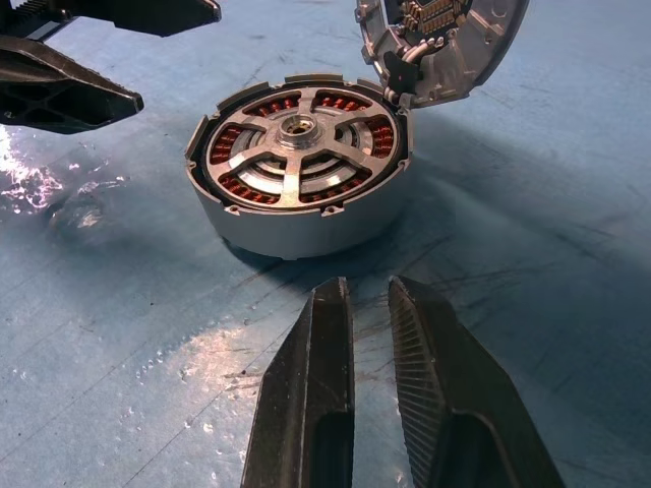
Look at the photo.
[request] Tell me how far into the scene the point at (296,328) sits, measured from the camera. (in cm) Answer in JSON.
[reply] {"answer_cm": 7.9}
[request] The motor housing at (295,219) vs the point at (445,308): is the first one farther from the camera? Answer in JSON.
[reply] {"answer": true}
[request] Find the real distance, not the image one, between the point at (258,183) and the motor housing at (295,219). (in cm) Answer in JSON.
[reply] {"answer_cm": 2.5}
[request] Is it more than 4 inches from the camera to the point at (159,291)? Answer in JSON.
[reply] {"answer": true}
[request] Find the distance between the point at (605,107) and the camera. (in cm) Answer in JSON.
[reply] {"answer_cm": 20.7}
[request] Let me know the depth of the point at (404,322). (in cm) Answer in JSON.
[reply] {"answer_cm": 8.4}
